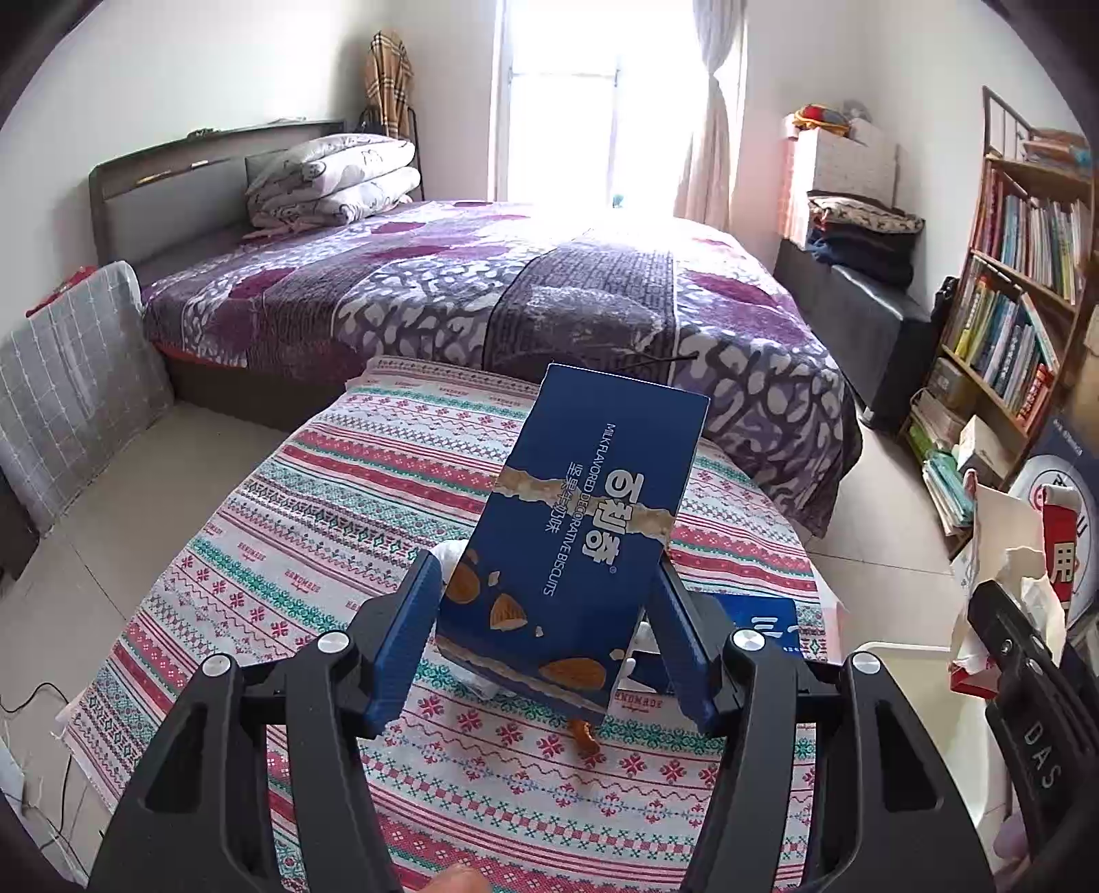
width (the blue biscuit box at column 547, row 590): 5.1 cm
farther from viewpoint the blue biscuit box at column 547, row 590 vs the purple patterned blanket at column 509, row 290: the purple patterned blanket
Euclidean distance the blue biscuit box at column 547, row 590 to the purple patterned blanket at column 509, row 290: 57.4 cm
